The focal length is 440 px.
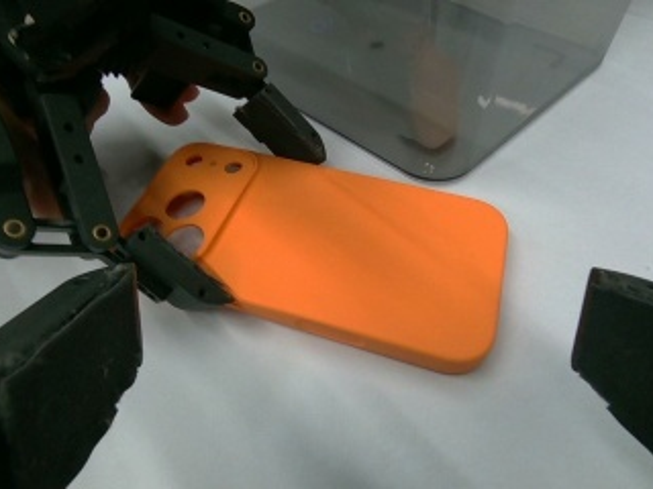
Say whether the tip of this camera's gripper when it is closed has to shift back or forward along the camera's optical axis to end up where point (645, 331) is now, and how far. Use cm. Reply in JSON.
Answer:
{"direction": "back", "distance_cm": 4.0}

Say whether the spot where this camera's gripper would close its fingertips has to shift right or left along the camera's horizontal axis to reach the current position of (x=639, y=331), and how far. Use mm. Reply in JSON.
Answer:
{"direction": "right", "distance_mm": 46}

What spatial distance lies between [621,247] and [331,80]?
14.5 centimetres

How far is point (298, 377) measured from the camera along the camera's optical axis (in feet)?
0.494

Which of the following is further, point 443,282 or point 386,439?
point 443,282

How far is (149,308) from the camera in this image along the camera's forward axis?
0.561 feet

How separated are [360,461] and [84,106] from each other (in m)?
0.141

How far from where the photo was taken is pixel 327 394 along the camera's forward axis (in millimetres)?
146

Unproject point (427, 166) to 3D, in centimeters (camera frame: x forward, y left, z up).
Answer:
(19.8, -4.5, 3.5)

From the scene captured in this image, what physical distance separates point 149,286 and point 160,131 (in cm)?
13.2

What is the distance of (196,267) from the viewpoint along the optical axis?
0.149 m

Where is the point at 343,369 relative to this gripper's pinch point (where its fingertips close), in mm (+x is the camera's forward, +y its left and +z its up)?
(39, -1, -34)

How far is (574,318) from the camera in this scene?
15.8 centimetres

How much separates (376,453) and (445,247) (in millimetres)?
77

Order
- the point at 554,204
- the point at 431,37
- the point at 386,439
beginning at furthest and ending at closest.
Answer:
the point at 554,204
the point at 431,37
the point at 386,439

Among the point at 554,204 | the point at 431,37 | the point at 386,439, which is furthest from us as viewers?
the point at 554,204

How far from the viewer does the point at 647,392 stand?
7.3cm

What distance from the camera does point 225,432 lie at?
140mm

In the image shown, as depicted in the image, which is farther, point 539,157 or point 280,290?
point 539,157

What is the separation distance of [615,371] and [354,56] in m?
0.160

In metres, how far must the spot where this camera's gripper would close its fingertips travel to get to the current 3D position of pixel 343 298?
0.045

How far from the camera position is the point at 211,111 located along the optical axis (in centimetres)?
25.2

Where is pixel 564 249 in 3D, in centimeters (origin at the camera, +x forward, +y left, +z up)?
(17.7, -9.4, -0.2)

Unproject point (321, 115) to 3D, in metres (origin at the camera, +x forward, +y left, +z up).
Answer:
(0.236, 0.003, 0.069)

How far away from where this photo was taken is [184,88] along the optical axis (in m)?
0.185

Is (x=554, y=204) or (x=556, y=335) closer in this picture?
(x=556, y=335)

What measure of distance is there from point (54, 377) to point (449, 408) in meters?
0.116
